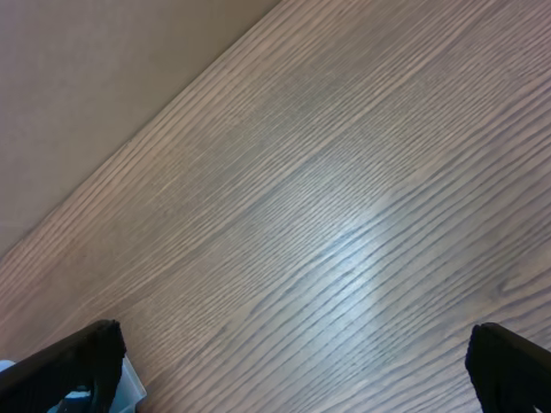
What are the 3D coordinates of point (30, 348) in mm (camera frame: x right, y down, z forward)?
(-312, 181, 489)

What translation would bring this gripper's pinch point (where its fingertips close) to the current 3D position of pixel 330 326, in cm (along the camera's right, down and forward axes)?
(5.0, 8.5, 27.4)

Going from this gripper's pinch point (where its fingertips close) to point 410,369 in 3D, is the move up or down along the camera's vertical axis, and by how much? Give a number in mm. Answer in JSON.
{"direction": "down", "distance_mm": 118}

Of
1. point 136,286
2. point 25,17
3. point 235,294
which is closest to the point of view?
point 25,17

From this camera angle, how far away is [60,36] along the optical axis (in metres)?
0.332

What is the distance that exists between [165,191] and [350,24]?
0.281 metres

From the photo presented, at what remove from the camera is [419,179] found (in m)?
0.356

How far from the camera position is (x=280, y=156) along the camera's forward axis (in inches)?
15.96

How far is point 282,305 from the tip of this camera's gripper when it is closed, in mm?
300

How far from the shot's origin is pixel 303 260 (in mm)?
385

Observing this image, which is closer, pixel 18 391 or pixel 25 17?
pixel 18 391

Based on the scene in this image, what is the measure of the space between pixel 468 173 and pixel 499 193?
32 mm

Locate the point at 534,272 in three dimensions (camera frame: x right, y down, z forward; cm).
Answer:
(22.9, 5.8, 31.5)

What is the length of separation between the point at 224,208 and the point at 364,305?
18.2 cm

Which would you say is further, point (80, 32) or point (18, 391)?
point (80, 32)

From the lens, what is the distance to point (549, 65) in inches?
12.93

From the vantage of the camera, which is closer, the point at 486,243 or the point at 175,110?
the point at 486,243

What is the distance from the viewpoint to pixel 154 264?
17.41 inches

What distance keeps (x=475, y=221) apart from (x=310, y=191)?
162 mm

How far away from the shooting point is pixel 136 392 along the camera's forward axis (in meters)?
0.425

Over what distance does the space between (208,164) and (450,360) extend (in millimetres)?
320

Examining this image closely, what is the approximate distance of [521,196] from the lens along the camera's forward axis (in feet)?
1.065

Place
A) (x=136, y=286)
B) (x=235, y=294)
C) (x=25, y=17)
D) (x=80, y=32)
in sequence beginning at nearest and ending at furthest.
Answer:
(x=25, y=17) → (x=80, y=32) → (x=235, y=294) → (x=136, y=286)

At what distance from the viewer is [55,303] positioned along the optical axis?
0.484 m

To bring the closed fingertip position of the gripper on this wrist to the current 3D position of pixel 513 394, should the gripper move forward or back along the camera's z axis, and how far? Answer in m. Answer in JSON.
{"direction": "back", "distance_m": 0.019}

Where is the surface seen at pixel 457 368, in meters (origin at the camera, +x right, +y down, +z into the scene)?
(0.165, 0.147, 0.327)

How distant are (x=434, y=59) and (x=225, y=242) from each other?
0.950 feet
